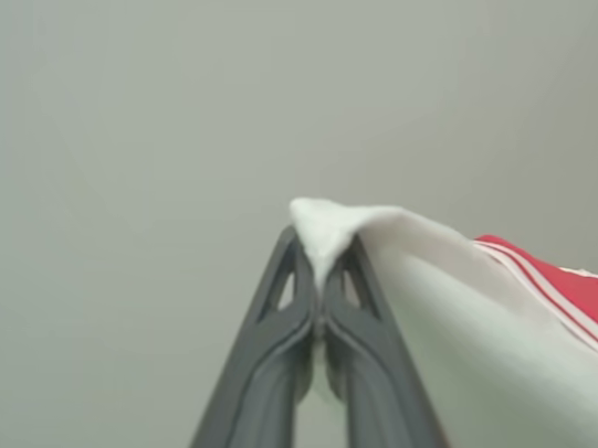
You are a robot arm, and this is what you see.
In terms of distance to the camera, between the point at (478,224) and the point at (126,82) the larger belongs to the point at (478,224).
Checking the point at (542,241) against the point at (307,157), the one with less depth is the point at (307,157).
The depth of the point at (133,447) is 19.2 in.
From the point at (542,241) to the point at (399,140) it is 7.5 in.
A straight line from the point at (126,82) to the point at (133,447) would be 12.7 in long.
